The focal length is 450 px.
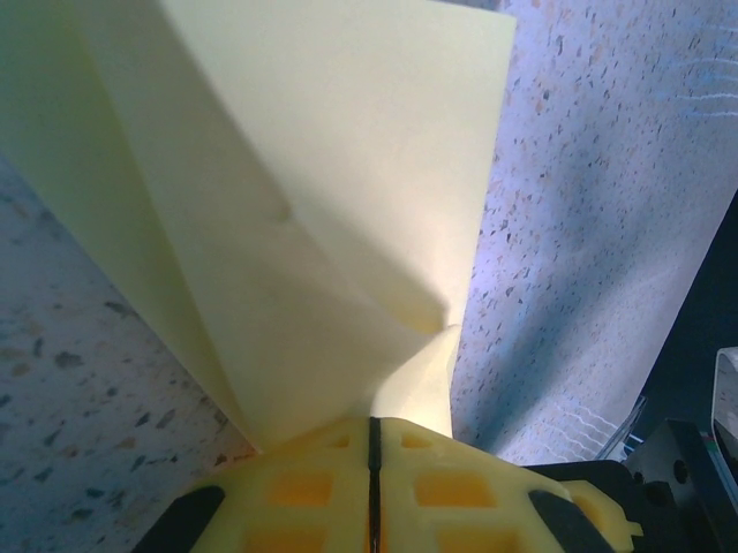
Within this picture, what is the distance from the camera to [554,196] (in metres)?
0.130

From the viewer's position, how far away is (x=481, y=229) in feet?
0.351

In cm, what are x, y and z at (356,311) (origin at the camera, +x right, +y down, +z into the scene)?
(-0.2, 0.6, 8.1)

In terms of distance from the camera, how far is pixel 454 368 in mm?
125

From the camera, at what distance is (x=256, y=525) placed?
0.191 feet

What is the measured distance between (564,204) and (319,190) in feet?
0.326

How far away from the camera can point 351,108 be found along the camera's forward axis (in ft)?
0.213

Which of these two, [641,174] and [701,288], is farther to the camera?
[701,288]

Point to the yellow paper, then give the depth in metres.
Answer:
(336, 196), 0.069 metres

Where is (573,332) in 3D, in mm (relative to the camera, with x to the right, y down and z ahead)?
(94, 26, 205)

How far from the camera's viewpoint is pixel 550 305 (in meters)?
0.165

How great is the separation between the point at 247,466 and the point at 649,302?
0.346m

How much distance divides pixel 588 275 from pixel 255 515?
0.558 feet

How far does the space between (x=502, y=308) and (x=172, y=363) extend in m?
0.099

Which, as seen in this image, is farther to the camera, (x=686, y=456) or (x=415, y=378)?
(x=686, y=456)

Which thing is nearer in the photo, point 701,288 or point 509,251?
point 509,251

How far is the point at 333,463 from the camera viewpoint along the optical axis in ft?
0.233

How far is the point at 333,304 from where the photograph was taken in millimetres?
77
